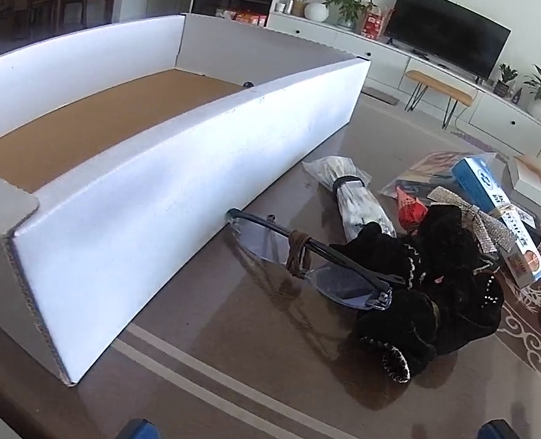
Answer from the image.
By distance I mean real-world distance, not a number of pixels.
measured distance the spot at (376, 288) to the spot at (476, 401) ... 104 millimetres
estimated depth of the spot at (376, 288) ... 212 millimetres
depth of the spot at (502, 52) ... 2404 millimetres
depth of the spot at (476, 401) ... 198 millimetres
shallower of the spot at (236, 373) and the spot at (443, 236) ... the spot at (236, 373)
